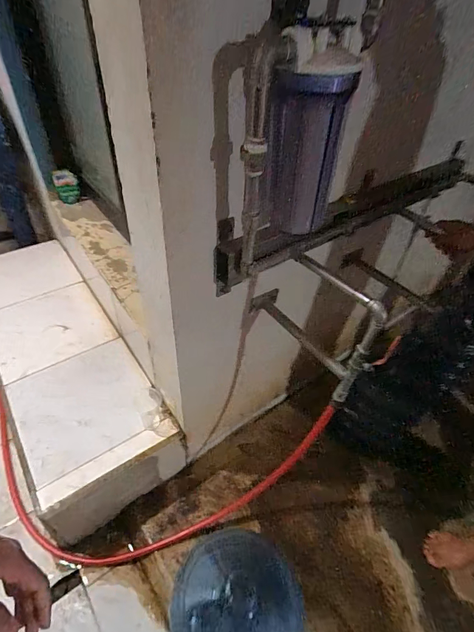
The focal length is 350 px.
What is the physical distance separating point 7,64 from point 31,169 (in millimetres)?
375

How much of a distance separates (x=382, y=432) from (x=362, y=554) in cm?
35.9

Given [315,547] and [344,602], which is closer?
[344,602]

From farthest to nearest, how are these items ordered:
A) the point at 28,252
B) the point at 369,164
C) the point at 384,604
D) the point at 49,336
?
1. the point at 28,252
2. the point at 49,336
3. the point at 384,604
4. the point at 369,164

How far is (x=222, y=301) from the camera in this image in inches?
35.98

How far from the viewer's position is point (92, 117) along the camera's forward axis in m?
1.047

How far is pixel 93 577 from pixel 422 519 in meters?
0.975

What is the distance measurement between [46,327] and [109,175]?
594 mm

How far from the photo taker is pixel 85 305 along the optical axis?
54.45 inches

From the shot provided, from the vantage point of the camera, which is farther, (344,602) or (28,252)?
(28,252)

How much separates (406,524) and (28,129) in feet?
6.114

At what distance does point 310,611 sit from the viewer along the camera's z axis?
0.946 m

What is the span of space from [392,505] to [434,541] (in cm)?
13.5

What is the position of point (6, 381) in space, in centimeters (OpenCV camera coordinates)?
(-72.5, 20.8, 111.6)

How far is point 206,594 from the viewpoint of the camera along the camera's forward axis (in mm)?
957

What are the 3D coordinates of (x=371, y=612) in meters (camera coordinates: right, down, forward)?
(0.360, 0.792, 0.946)

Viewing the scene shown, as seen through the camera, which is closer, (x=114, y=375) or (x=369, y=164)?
(x=369, y=164)

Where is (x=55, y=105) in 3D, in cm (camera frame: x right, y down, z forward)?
(-58.2, -67.5, 113.5)

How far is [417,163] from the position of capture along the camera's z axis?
820 mm

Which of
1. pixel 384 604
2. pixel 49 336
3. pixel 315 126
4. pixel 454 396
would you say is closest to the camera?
pixel 315 126

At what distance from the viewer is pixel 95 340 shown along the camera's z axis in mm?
1256

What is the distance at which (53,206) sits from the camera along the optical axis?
53.14 inches

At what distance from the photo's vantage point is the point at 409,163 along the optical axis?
2.684 ft
